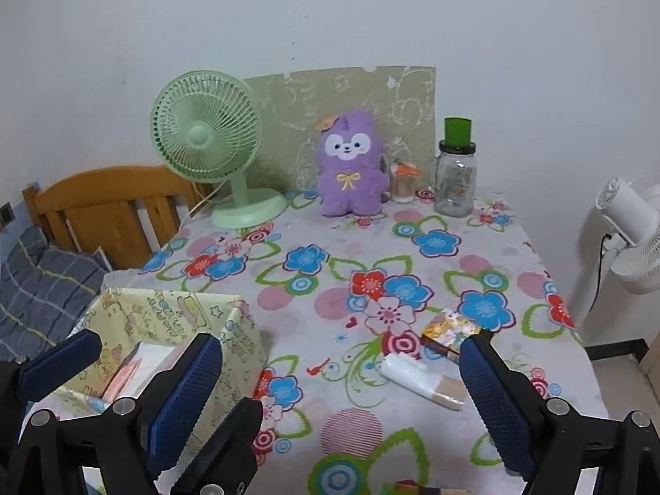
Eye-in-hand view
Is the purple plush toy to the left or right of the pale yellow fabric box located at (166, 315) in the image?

right

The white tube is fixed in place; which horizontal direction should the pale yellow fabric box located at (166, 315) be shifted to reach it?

right

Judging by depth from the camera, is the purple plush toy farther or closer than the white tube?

farther

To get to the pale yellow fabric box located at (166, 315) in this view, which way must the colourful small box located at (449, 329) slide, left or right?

left

